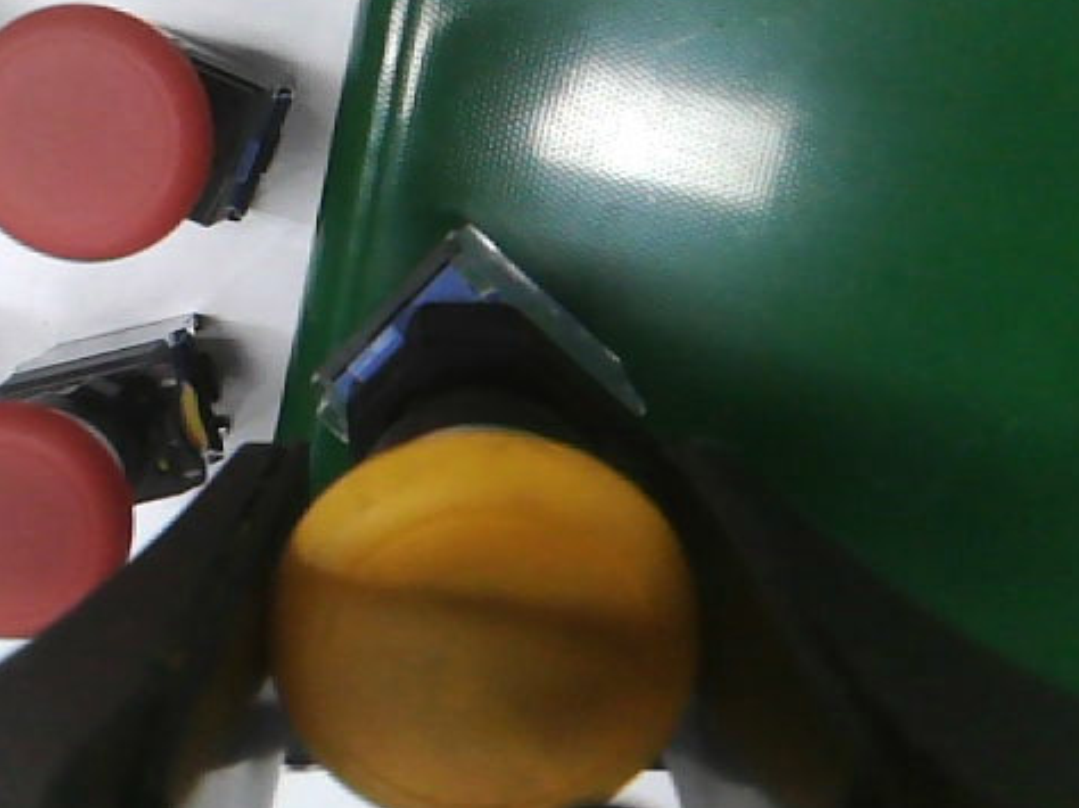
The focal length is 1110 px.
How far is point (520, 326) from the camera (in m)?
0.14
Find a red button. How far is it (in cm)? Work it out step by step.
Position in the image: (85, 119)
Opposite edges: (84, 5), (84, 258)
Span in the image = 258 - 5 = 253 px
True span ~ 3.7 cm
Distance from the camera = focal length * true span / span in the image = 1110 * 3.7 / 253 = 16.2 cm
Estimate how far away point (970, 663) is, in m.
0.08
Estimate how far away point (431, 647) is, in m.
0.09
